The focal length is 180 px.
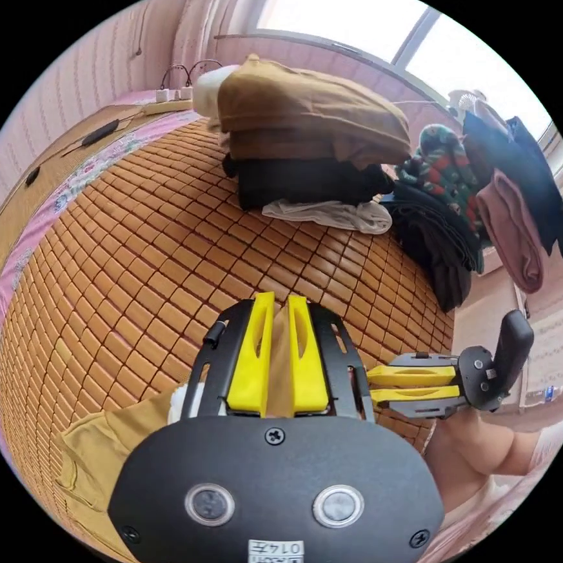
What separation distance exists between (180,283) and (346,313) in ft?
0.793

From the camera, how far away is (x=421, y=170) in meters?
0.272

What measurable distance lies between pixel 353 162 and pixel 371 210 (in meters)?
0.137

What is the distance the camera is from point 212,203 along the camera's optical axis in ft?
0.931

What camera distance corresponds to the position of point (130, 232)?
230 millimetres

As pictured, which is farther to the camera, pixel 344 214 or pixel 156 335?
pixel 344 214

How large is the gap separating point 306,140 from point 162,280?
260 millimetres

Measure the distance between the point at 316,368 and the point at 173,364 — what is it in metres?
0.192

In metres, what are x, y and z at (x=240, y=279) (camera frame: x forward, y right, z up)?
(0.244, -0.056, 0.003)

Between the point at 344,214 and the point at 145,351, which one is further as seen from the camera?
the point at 344,214

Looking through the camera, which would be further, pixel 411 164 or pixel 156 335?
pixel 411 164

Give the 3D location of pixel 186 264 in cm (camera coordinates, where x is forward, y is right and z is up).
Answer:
(23.3, -13.3, 2.5)

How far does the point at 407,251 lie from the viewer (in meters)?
0.351

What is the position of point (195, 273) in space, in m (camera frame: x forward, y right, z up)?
(0.232, -0.118, 0.013)

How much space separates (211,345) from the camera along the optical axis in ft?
0.256

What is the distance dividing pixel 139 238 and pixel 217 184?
169 mm

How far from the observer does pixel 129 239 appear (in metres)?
0.225

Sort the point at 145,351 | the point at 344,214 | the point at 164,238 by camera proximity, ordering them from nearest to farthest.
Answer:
the point at 145,351 < the point at 164,238 < the point at 344,214

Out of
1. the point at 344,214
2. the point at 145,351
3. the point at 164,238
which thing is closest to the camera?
the point at 145,351

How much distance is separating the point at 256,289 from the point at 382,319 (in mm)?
208

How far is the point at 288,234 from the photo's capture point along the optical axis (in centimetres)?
29.2

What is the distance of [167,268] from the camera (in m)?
0.225

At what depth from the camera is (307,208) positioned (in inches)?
12.28
